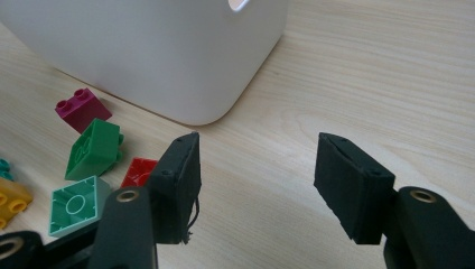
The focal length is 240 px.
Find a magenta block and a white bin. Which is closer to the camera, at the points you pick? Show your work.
Magenta block: pixel (77, 110), depth: about 20.3 cm
White bin: pixel (171, 53), depth: about 13.8 cm
Compare the depths: 13.8 < 20.3
Answer: white bin
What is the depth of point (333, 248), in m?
0.151
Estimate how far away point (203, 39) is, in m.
0.138
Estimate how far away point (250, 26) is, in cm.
17.3
